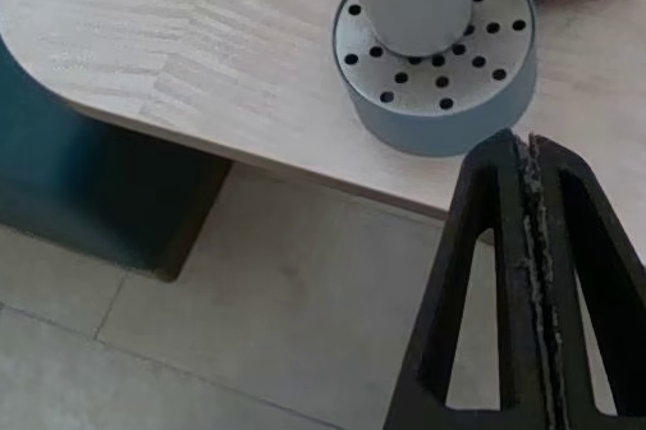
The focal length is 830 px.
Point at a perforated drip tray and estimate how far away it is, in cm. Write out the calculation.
Position in the image: (434, 101)
Endpoints: (346, 89), (533, 35)
Size in the image = sqrt((533 - 346)**2 + (89 - 35)**2) = 195 px
Physical size ~ 10.9 cm
Distance from the camera = focal length * physical size / size in the image = 830 * 10.9 / 195 = 46.4 cm
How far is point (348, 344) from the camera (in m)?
1.24
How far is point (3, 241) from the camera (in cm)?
141.6
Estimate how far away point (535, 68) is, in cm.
48.7
